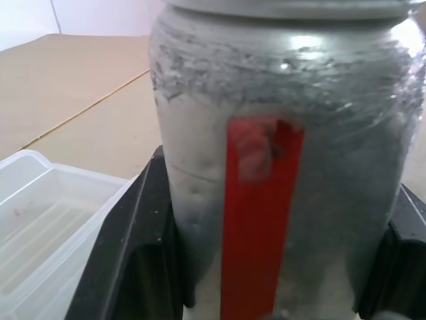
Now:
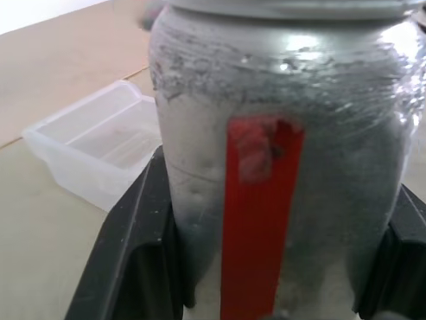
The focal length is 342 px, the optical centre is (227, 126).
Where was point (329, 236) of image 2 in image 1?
on the gripper
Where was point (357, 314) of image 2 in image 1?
on the gripper
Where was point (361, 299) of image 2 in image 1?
on the gripper
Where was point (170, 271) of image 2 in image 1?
on the gripper
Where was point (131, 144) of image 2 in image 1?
[41, 219]
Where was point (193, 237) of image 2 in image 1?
on the gripper
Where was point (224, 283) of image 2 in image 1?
on the gripper
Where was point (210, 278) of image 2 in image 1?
on the gripper
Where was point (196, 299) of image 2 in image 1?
on the gripper
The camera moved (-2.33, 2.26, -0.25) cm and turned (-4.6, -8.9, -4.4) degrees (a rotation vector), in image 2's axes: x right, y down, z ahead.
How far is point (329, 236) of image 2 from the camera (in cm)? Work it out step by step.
Match in image 1: it moves with the camera, so can't triangulate
Estimated depth: about 5.7 cm
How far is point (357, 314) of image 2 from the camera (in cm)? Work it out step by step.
Match in image 1: it moves with the camera, so can't triangulate
Estimated depth: about 7.0 cm
